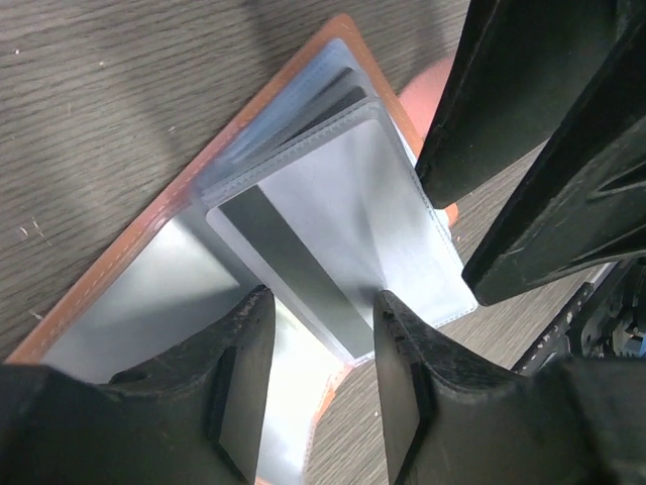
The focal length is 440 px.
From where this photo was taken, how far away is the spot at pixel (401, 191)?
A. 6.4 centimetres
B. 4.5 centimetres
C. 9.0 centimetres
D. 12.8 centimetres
D
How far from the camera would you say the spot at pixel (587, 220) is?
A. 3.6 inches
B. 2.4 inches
A
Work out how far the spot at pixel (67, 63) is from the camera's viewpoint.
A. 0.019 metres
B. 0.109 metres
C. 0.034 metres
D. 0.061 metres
B
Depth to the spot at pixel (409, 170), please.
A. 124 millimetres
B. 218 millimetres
A
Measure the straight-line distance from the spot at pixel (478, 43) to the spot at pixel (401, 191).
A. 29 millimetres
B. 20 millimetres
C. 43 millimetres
C
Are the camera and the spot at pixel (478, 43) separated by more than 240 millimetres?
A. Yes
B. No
B
